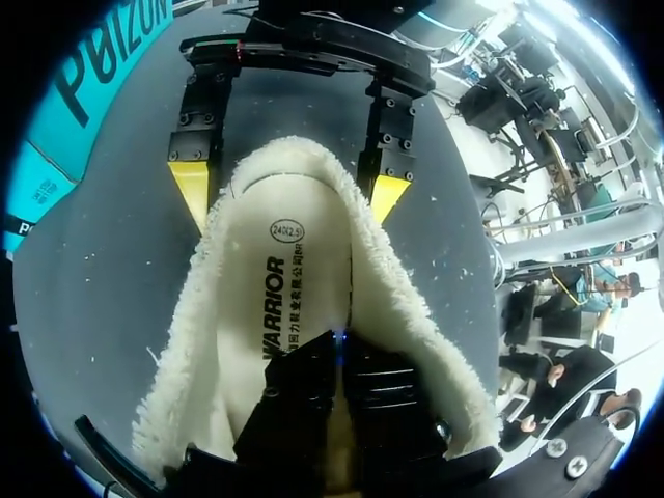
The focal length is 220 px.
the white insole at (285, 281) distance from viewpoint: 101 mm.
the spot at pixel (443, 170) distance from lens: 180 mm.
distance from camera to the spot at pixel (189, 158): 65 mm.
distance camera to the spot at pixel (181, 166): 65 mm.
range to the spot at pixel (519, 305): 765 mm.
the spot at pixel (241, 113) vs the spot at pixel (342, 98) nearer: The spot at pixel (241, 113).
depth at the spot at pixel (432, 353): 65 mm.
